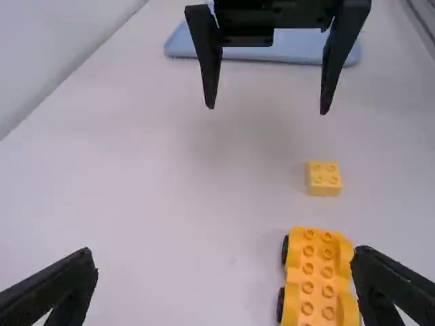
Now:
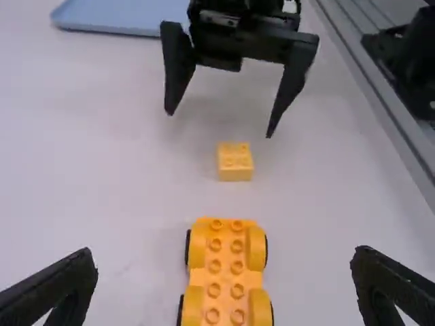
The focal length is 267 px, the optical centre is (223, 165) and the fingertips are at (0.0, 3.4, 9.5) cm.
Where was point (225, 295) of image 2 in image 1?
[317, 293]
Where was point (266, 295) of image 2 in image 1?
[353, 300]
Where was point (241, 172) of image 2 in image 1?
[330, 188]
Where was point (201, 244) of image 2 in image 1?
[297, 248]
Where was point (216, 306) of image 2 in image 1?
[310, 301]
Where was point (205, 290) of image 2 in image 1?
[300, 287]
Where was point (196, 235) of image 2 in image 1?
[292, 240]
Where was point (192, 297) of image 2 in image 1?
[290, 291]
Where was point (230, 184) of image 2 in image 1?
[320, 199]
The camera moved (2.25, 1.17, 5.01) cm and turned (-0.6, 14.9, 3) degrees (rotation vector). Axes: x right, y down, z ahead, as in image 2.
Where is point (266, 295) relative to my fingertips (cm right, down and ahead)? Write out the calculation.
Match in image 1: (353, 300)
Lens distortion: small, but the parallax is too slight for a reliable depth
Depth by eye: about 17.3 cm
Right of the camera = (x - centre x) * depth / focal length = (266 - 223) * 17.3 / 267 = 2.8 cm
Down from the camera = (y - centre y) * depth / focal length = (295 - 165) * 17.3 / 267 = 8.4 cm
Offset = (right, down, depth) - fingertips = (2.8, 8.4, 17.3) - (0.0, 3.4, 9.5) = (2.8, 5.0, 7.8) cm
Between the fingers? no
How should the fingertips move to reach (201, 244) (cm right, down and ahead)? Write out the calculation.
Match in image 1: (297, 248)
Lens distortion: small
With the camera's turn undone = (297, 248) rotated by (0.6, -14.9, -3) degrees = (230, 240)
Shift in x = 230 - 201 = 29 px
Pixels from centre = 230 - 223 = 7 px
Depth = (focal length * move right - pixels from centre * move ahead) / shift = (267 * 2.25 - 7 * 5.01) / 29 = (600.75 - 35.07) / 29 = 565.68 / 29 = 19.5 cm
Right of the camera = (x - centre x) * depth / focal length = (201 - 223) * 19.5 / 267 = -1.6 cm
Down from the camera = (y - centre y) * depth / focal length = (244 - 165) * 19.5 / 267 = 5.8 cm
Offset = (right, down, depth) - fingertips = (-1.6, 5.8, 19.5) - (0.0, 3.4, 9.5) = (-1.6, 2.4, 10.0) cm
Between the fingers? no
